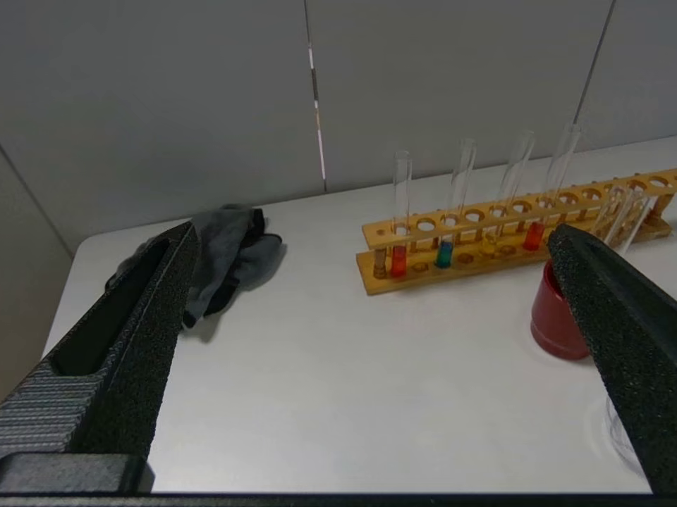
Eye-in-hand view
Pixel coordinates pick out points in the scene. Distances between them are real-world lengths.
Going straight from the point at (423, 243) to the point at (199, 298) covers 281 millimetres.
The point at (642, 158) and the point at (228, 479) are 718 millimetres apart.
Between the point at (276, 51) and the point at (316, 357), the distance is 372 millimetres.
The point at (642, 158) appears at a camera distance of 686 millimetres.
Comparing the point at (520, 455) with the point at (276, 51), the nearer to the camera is the point at (520, 455).
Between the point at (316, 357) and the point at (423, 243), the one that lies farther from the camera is the point at (423, 243).
